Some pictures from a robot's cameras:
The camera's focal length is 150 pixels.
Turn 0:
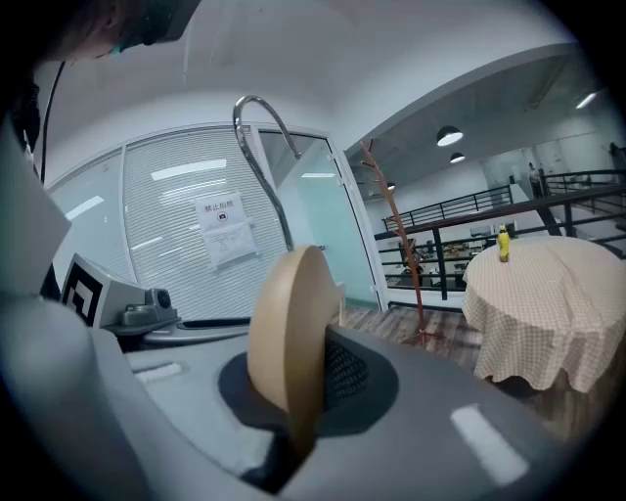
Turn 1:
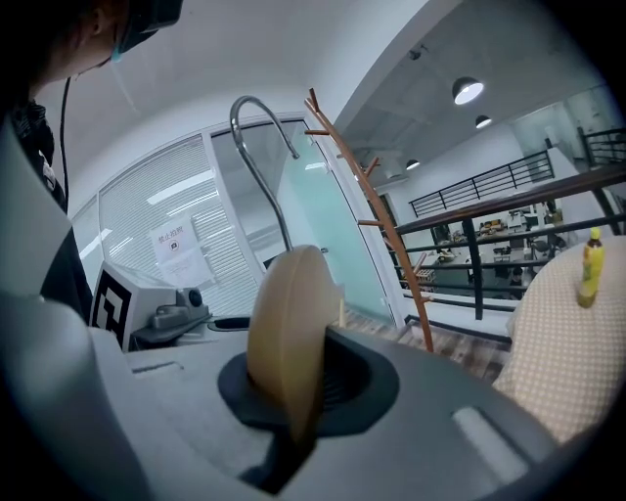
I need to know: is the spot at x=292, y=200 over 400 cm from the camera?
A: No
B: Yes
A
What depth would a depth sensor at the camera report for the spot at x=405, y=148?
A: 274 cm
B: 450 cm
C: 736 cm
B
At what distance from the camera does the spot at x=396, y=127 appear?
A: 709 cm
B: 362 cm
B
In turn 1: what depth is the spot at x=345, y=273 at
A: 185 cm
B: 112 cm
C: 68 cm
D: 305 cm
A
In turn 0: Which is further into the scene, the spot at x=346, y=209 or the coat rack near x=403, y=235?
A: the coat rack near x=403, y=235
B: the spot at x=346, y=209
B
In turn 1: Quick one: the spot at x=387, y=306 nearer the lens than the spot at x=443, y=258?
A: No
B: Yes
B
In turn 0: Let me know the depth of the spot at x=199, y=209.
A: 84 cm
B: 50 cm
A
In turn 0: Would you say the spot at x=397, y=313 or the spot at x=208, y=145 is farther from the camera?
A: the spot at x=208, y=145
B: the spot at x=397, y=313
B
